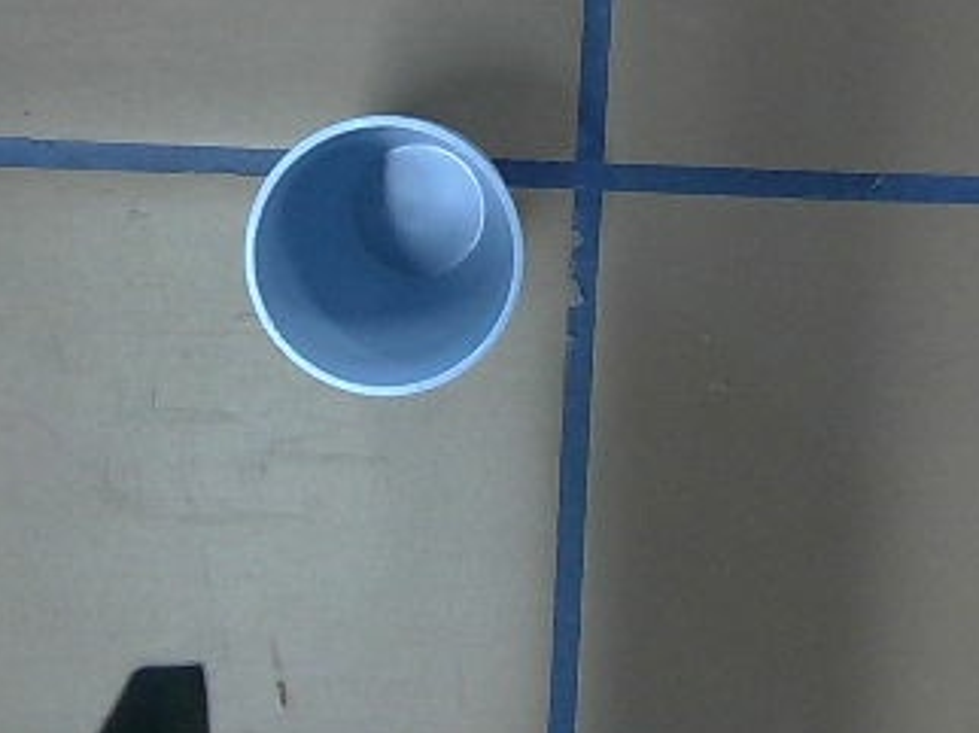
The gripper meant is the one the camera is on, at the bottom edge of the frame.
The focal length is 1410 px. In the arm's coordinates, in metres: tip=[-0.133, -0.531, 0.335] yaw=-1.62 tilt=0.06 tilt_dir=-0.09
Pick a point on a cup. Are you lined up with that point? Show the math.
Cup: pixel (384, 235)
Spot straight below the gripper: (559, 304)
Offset right in the picture: about -0.061 m
Offset up in the picture: about 0.027 m
Picture right, in the arm's axes = (cos(yaw), sin(yaw)) = (cos(-1.62), sin(-1.62)) = (-0.049, -0.999)
Picture up, in the arm's axes = (-sin(yaw), cos(yaw)) = (0.999, -0.049)
Move = offset right * picture right + offset up * picture up = -0.061 * (-0.049, -0.999) + 0.027 * (0.999, -0.049) = (0.030, 0.060) m
Target = tip + move = (-0.133, -0.531) + (0.030, 0.060) = (-0.103, -0.471) m
Length of the move = sqrt(0.030^2 + 0.060^2) = 0.067 m
Lined up (within 0.02 m)? 0.067 >= 0.02, so no
